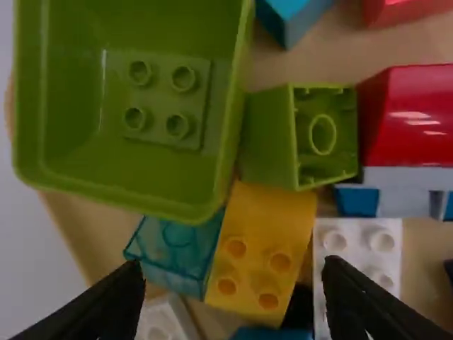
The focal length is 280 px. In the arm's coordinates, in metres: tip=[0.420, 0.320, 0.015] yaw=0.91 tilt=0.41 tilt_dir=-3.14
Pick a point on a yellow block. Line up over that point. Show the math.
Yellow block: at (267, 248)
Where the gripper would land: (242, 256)
Offset right in the image ≈ 0.010 m
Offset up in the image ≈ 0.004 m
Image right, in the arm's axes = (cos(yaw), sin(yaw)) = (cos(0.91), sin(0.91)) = (0.614, 0.790)
Image up, in the arm's axes = (-sin(yaw), cos(yaw)) = (-0.790, 0.614)
Move = offset right × image right + offset up × image up = 0.010 × (0.614, 0.790) + 0.004 × (-0.790, 0.614) = (0.003, 0.010) m
New position = tip + move = (0.420, 0.320) + (0.003, 0.010) = (0.423, 0.330) m
Length of the move = √(0.003² + 0.010²) = 0.010 m
Already lined up (within 0.02 m)? 0.010 < 0.02, so yes
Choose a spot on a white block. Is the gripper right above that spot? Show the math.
White block: at (357, 258)
Where the gripper would land: (242, 256)
Offset right in the image ≈ 0.044 m
Offset up in the image ≈ -0.001 m
Image right, in the arm's axes = (cos(yaw), sin(yaw)) = (cos(0.91), sin(0.91)) = (0.614, 0.790)
Image up, in the arm's axes = (-sin(yaw), cos(yaw)) = (-0.790, 0.614)
Move = offset right × image right + offset up × image up = 0.044 × (0.614, 0.790) + (-0.001) × (-0.790, 0.614) = (0.028, 0.034) m
New position = tip + move = (0.420, 0.320) + (0.028, 0.034) = (0.448, 0.354) m
Length of the move = √(0.028² + 0.034²) = 0.044 m
Lined up (within 0.02 m)? 0.044 ≥ 0.02, so no
